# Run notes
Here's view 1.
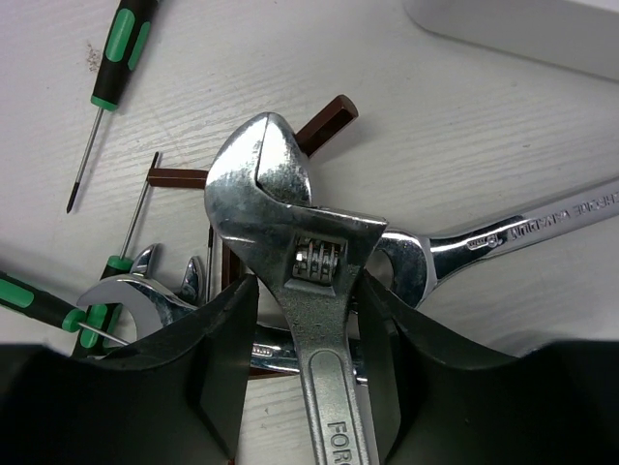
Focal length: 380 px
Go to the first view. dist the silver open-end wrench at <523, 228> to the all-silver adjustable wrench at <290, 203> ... 0.10 m
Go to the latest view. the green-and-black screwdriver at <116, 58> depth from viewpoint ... 0.15 m
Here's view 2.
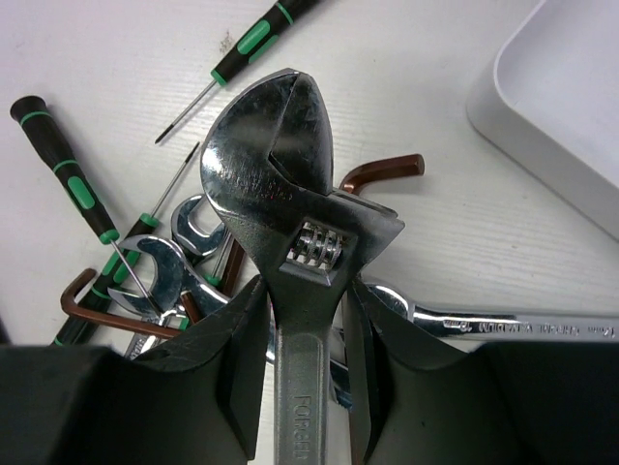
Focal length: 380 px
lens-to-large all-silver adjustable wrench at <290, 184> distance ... 0.12 m
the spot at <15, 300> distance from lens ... 0.23 m
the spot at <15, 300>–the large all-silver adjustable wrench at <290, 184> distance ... 0.21 m
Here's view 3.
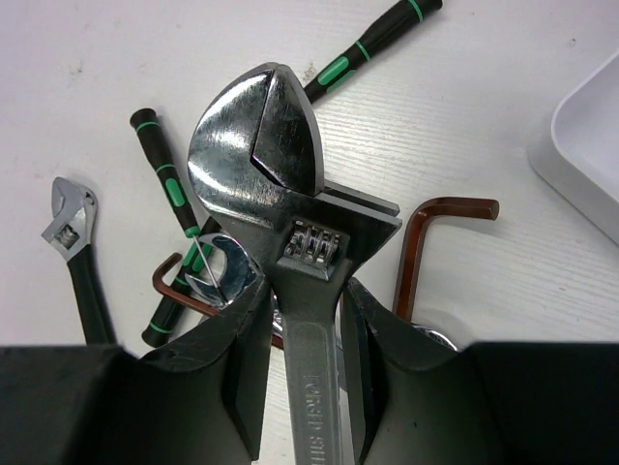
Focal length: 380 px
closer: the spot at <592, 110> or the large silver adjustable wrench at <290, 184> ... The large silver adjustable wrench at <290, 184>
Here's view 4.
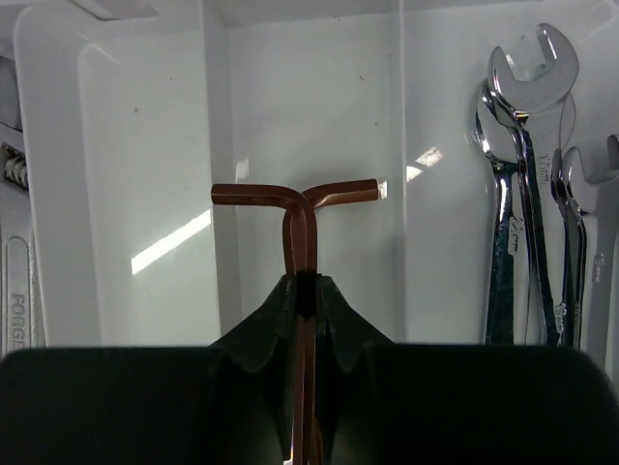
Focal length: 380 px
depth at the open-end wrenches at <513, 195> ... 0.17 m
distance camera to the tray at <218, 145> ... 0.19 m
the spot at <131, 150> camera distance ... 0.19 m
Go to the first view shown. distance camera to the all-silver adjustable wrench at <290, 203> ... 0.13 m
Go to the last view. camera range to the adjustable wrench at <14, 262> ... 0.20 m
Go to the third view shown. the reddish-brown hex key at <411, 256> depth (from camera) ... 0.21 m
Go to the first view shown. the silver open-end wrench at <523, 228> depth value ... 0.16 m
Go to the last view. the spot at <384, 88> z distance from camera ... 0.18 m
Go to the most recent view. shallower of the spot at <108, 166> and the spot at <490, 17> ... The spot at <490, 17>
